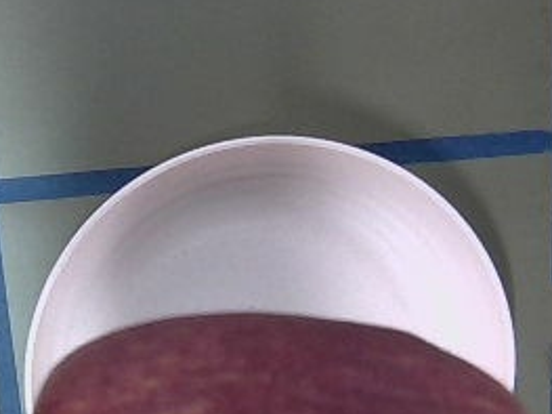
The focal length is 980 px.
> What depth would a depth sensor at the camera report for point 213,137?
39.6 cm.
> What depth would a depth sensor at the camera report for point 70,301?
37.9 cm.
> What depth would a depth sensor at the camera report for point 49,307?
37.0 cm.
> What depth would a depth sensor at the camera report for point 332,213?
39.9 cm.
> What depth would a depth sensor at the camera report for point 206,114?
39.4 cm.
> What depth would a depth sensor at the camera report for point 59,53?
38.2 cm.
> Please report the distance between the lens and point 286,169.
Roughly 38.5 cm from the viewpoint.
